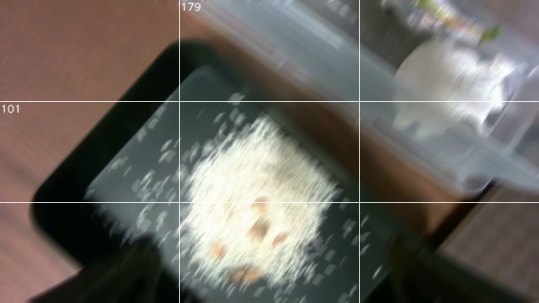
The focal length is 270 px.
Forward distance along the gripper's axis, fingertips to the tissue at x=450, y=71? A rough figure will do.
~138 mm.
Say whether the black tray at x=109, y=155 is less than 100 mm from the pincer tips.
No.
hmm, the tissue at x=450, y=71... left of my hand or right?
Right.
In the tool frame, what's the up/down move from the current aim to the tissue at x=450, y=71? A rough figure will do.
37 mm up.
